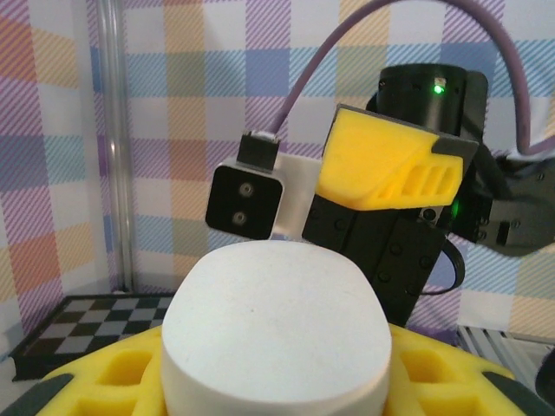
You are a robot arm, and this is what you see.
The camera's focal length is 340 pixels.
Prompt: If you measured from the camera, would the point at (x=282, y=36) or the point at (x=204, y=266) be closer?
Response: the point at (x=204, y=266)

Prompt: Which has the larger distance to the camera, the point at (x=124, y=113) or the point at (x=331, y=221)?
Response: the point at (x=124, y=113)

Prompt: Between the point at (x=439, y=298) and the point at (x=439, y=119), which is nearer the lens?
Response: the point at (x=439, y=119)

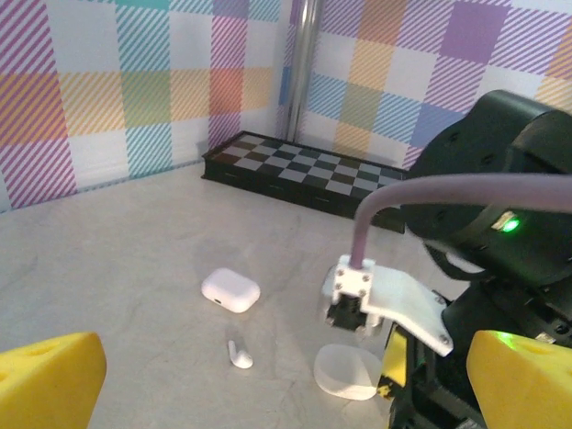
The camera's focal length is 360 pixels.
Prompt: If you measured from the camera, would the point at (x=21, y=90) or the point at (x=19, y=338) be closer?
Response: the point at (x=19, y=338)

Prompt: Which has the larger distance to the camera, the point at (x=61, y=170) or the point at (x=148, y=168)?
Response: the point at (x=148, y=168)

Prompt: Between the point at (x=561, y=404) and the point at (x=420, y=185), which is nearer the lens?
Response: the point at (x=561, y=404)

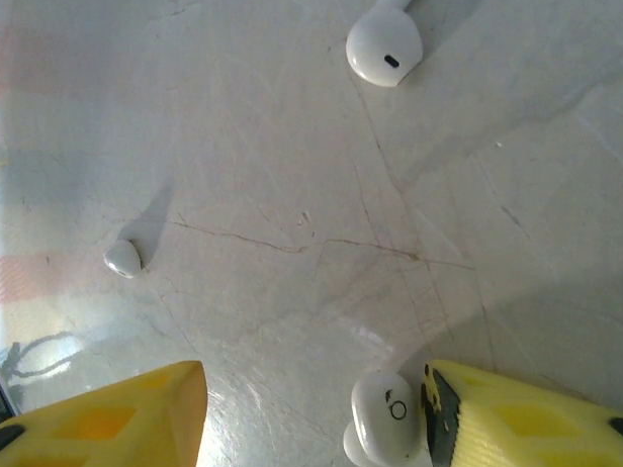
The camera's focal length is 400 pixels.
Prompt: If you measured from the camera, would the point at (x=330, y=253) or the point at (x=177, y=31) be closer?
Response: the point at (x=330, y=253)

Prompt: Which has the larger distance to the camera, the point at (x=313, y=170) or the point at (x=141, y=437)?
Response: the point at (x=313, y=170)

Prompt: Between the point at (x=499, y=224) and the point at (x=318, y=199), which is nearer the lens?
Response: the point at (x=499, y=224)

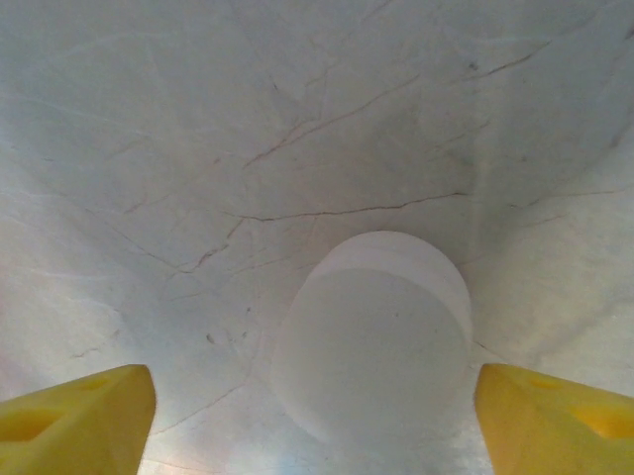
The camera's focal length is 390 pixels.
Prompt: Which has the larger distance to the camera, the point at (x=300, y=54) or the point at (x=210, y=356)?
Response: the point at (x=210, y=356)

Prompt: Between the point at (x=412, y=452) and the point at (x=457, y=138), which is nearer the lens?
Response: the point at (x=457, y=138)

